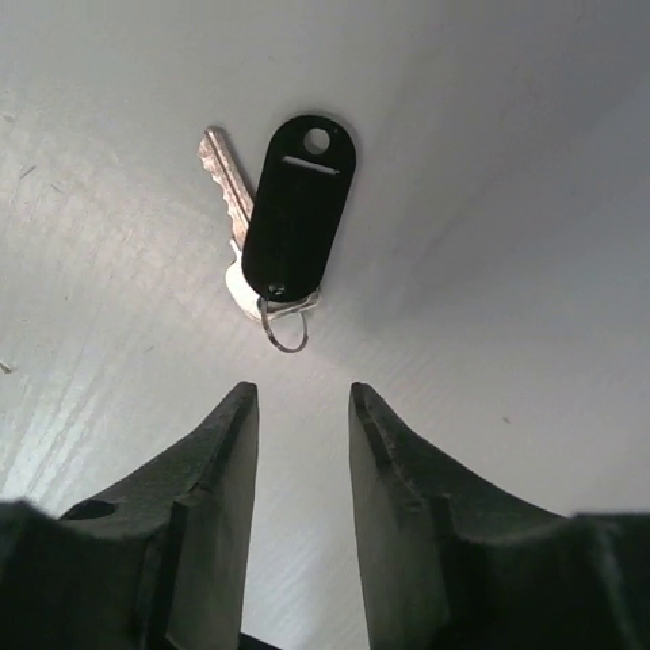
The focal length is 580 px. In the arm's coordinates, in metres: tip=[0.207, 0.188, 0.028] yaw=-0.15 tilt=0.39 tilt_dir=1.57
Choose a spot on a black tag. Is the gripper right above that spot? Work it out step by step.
Black tag: pixel (299, 205)
Spot straight below the gripper: (306, 347)
Offset right in the image: about -0.001 m
Offset up in the image: about 0.043 m
Image right, in the arm's axes = (cos(yaw), sin(yaw)) = (cos(-0.15), sin(-0.15)) = (0.989, -0.149)
Image up, in the arm's axes = (-sin(yaw), cos(yaw)) = (0.149, 0.989)
Move = offset right * image right + offset up * image up = -0.001 * (0.989, -0.149) + 0.043 * (0.149, 0.989) = (0.005, 0.043) m
Target = tip + move = (0.207, 0.188) + (0.005, 0.043) = (0.212, 0.231) m
Length of the move = sqrt(0.005^2 + 0.043^2) = 0.043 m
Lined up (within 0.02 m)? 0.043 >= 0.02, so no
